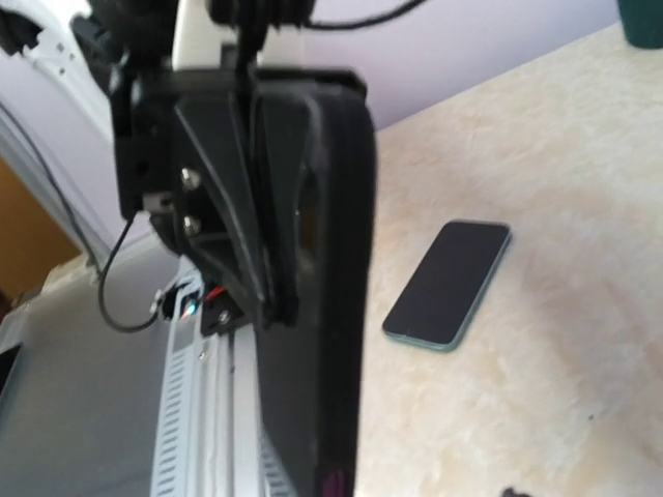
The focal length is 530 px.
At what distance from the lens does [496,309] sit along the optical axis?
42.3 centimetres

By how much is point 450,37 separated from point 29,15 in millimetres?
563

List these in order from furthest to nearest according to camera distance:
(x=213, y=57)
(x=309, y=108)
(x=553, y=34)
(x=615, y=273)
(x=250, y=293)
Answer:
(x=553, y=34) > (x=615, y=273) > (x=213, y=57) > (x=250, y=293) > (x=309, y=108)

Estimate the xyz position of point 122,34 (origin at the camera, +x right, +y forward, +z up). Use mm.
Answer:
(-98, 235, 103)

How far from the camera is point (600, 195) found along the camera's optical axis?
45.9 centimetres

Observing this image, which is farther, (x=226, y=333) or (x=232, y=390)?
(x=226, y=333)

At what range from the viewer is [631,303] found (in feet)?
1.200

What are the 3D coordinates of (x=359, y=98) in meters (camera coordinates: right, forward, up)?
(0.006, 0.101, 0.029)

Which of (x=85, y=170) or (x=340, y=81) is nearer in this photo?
(x=340, y=81)

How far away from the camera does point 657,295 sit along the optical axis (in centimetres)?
35.9

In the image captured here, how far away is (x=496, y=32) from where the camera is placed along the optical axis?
0.725 meters

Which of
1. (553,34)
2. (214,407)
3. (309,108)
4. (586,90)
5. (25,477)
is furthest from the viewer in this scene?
(553,34)

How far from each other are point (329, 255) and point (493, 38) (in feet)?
2.437

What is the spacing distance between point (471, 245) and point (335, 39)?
1.268 feet

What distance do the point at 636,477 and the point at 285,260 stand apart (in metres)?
0.277

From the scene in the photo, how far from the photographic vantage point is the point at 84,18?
291 mm

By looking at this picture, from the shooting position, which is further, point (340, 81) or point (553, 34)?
point (553, 34)

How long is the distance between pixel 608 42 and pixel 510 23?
146 mm

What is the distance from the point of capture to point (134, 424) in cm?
51.2

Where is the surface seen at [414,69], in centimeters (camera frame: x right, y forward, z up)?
(12.9, 74.4, 26.1)

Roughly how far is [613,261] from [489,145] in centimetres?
23.9

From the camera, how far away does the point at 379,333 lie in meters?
0.462

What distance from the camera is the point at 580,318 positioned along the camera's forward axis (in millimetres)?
379
